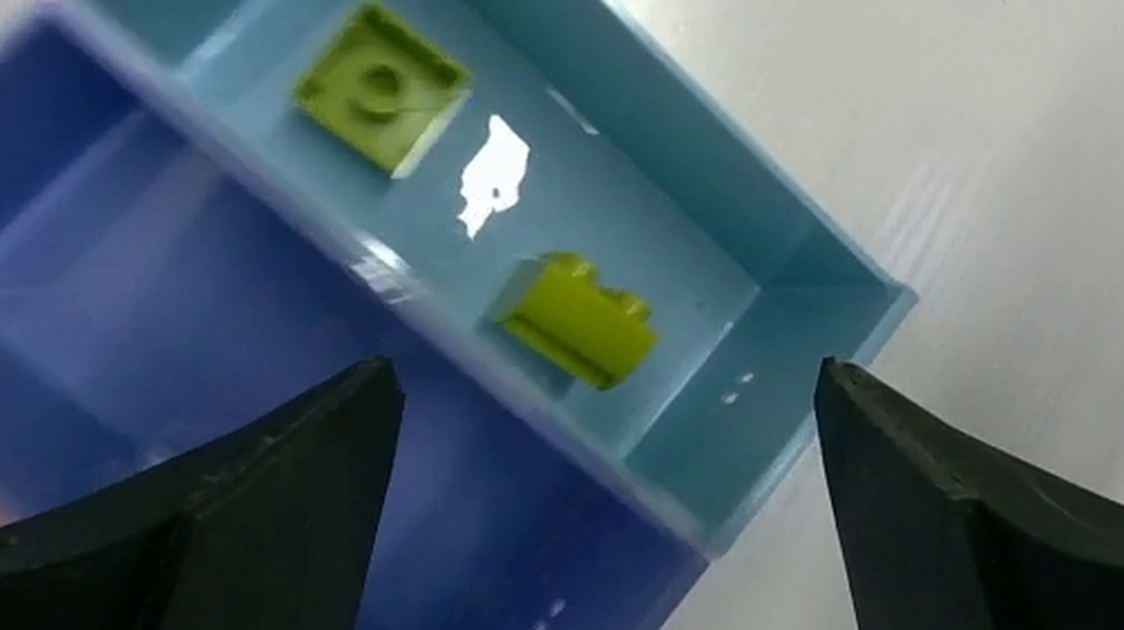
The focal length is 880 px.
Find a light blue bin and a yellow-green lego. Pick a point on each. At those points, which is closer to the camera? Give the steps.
Light blue bin: pixel (582, 146), depth ≈ 24.9 cm
Yellow-green lego: pixel (383, 88), depth ≈ 21.6 cm
Depths: 21.6 < 24.9
Answer: yellow-green lego
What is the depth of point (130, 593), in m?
0.07
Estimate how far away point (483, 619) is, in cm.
23.8
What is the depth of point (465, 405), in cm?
24.0
